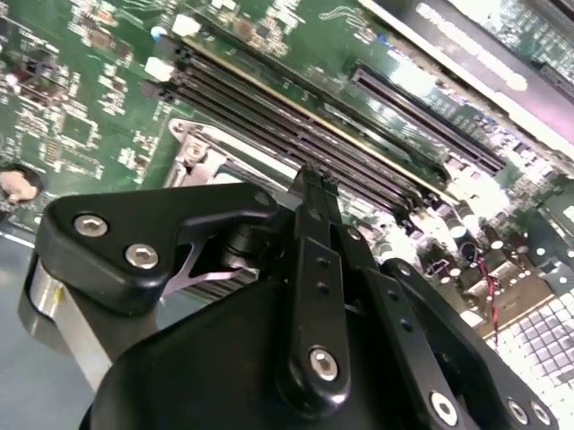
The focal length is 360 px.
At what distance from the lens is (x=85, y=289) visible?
70 millimetres

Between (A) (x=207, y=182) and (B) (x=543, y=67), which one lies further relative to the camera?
(A) (x=207, y=182)

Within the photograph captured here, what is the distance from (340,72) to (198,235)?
0.351 feet

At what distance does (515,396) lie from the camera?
0.259 ft

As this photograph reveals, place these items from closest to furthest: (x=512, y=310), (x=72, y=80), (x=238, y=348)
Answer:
(x=238, y=348)
(x=72, y=80)
(x=512, y=310)

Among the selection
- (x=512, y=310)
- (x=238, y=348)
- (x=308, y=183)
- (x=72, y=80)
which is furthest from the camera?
(x=512, y=310)

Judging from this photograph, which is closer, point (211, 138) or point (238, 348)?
point (238, 348)

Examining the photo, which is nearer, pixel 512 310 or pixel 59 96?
pixel 59 96

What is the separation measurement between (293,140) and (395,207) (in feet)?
0.22

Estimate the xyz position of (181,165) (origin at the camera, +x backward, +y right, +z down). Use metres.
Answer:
(-0.184, -0.054, -0.025)

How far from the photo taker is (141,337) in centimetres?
6.8

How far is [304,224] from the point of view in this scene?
10.9 centimetres

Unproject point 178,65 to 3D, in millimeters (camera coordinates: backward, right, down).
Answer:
(-149, -45, -62)

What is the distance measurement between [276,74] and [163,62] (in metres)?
0.05

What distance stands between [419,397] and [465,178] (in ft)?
0.50

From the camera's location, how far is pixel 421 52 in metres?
0.09

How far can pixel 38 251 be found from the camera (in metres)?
0.07

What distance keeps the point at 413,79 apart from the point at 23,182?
21.0 cm

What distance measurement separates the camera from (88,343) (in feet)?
0.22

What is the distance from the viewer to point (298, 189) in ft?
0.47

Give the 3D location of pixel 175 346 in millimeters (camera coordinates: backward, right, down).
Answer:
(-61, -19, 23)

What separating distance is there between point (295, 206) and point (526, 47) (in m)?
0.12

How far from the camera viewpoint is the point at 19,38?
15.6cm
